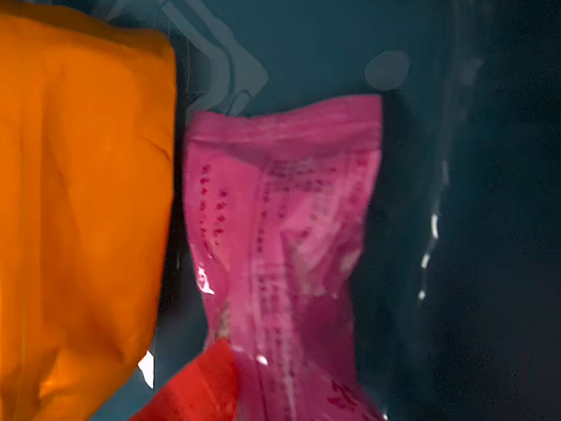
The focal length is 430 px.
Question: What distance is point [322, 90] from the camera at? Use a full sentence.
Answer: The camera's distance to point [322, 90] comes out to 134 mm.

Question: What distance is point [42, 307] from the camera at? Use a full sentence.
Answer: The camera's distance to point [42, 307] comes out to 98 mm.

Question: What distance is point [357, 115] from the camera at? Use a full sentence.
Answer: The camera's distance to point [357, 115] comes out to 116 mm.

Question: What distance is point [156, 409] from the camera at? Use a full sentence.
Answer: The camera's distance to point [156, 409] comes out to 76 mm.

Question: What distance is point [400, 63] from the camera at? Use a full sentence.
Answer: The camera's distance to point [400, 63] comes out to 136 mm.

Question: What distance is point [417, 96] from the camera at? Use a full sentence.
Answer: The camera's distance to point [417, 96] comes out to 137 mm.

